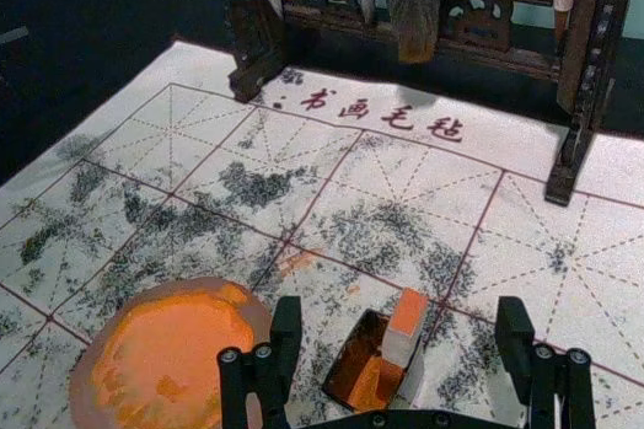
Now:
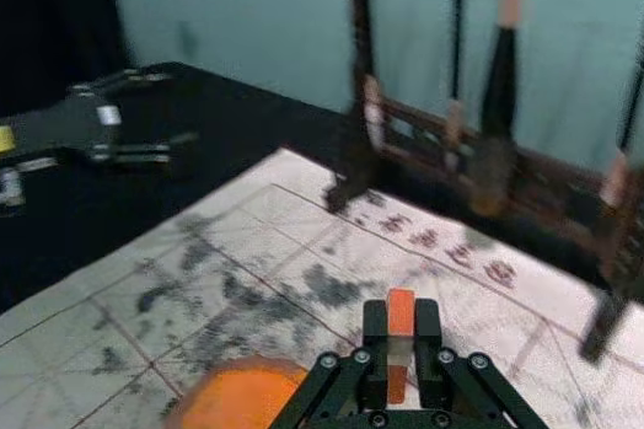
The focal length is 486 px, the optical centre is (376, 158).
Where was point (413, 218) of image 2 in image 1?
[339, 89]
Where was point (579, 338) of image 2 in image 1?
[544, 182]
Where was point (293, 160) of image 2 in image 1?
[187, 51]
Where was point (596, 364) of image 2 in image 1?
[567, 206]
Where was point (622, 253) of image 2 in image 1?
[581, 70]
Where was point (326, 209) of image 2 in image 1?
[235, 99]
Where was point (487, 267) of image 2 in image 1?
[431, 126]
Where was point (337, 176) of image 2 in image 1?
[240, 57]
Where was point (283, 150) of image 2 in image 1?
[174, 43]
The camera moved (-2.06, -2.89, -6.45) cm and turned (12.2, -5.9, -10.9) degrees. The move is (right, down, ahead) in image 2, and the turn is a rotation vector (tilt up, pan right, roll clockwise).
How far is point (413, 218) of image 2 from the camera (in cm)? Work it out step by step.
Match in image 1: (339, 89)
Lens distortion: small
With the camera's turn undone = (339, 89) rotated by (-12.2, 5.9, 10.9) degrees = (393, 192)
Parallax in y = 192 - 218 = -26 px
Pixels from centre = 192 - 158 = 34 px
Depth = (focal length * move down - pixels from centre * move ahead) / parallax = (486 * (-2.89) - 34 * (-6.45)) / (-26) = (-1404.54 - (-219.3)) / (-26) = -1185.24 / (-26) = 45.6 cm
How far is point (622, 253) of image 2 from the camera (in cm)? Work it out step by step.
Match in image 1: (581, 70)
Lens distortion: small
With the camera's turn undone = (581, 70) rotated by (-12.2, 5.9, 10.9) degrees = (645, 219)
Parallax in y = 219 - 253 = -34 px
Pixels from centre = 219 - 158 = 61 px
Depth = (focal length * move down - pixels from centre * move ahead) / parallax = (486 * (-2.89) - 61 * (-6.45)) / (-34) = (-1404.54 - (-393.45)) / (-34) = -1011.09 / (-34) = 29.7 cm
